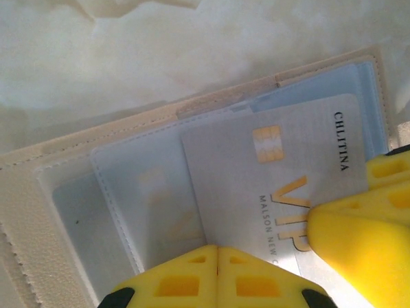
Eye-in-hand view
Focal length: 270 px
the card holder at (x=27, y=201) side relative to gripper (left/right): Left.
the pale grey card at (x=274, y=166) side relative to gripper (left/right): Right.
